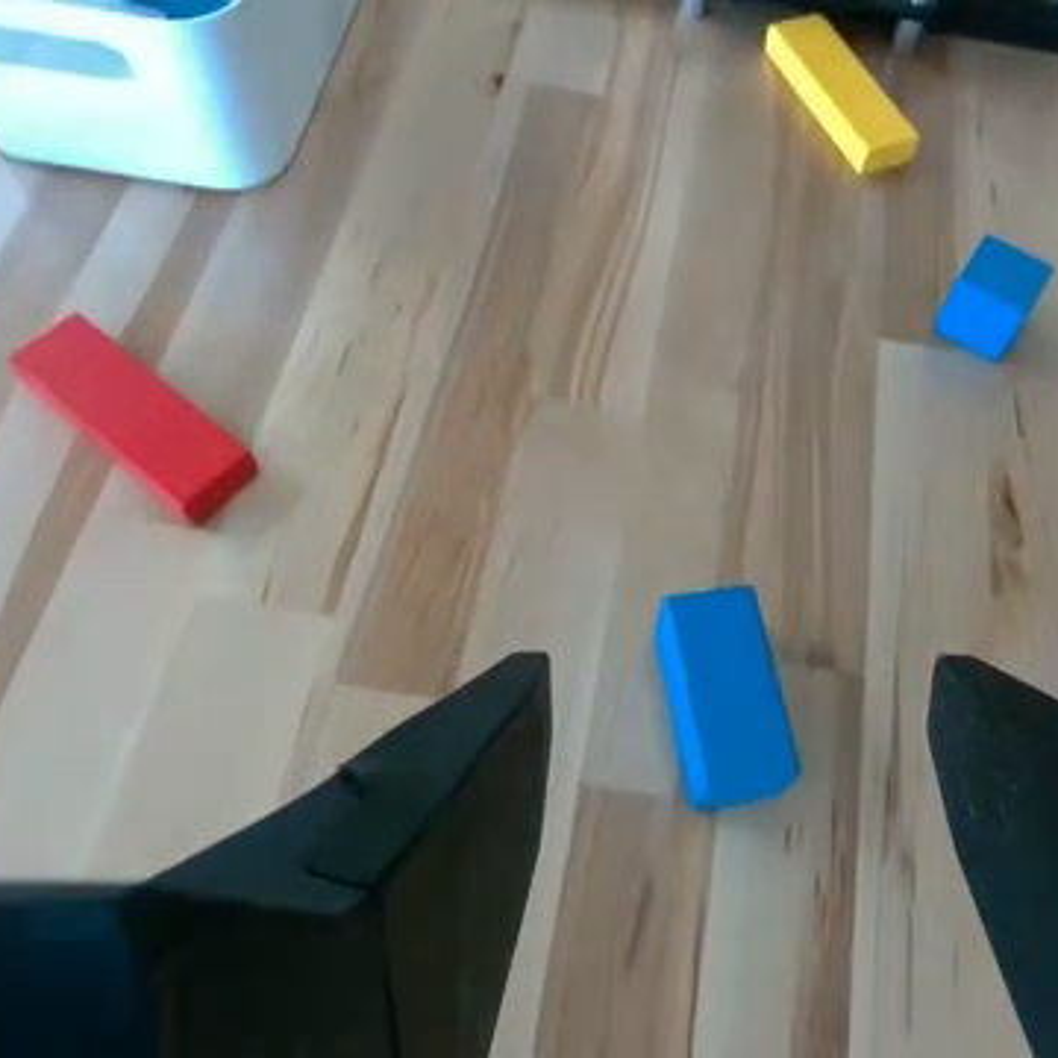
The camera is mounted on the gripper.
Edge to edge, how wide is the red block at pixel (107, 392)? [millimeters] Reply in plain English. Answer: To grasp the red block at pixel (107, 392), the gripper must open about 30 mm.
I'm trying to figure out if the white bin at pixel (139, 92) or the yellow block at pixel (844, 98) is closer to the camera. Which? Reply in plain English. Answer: The white bin at pixel (139, 92) and the yellow block at pixel (844, 98) differ in depth, and the closer of them is the white bin.
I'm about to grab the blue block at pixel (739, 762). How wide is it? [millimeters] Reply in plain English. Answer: To fit around the blue block at pixel (739, 762), the fingers should spread 32 mm.
